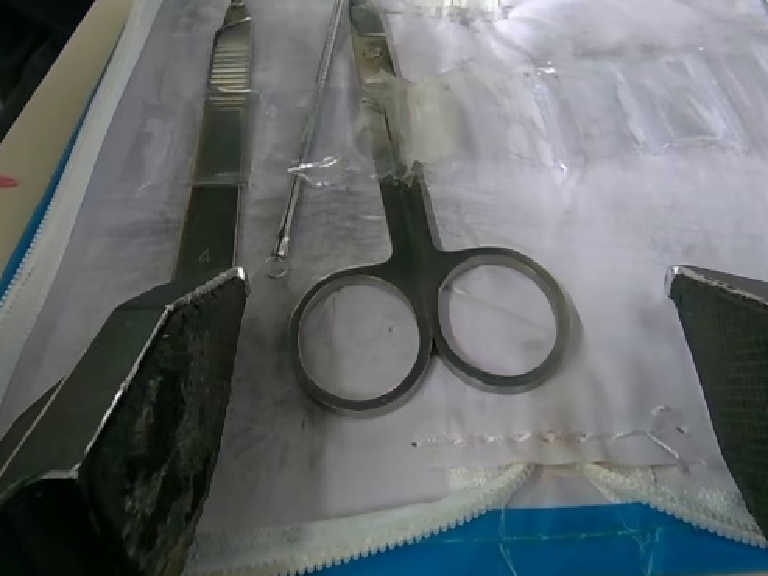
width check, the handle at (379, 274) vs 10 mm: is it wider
yep
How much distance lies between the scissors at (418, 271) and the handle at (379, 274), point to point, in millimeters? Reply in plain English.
Close to 7 mm.
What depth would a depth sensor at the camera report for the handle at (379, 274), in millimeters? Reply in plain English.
Estimated at 107 mm.
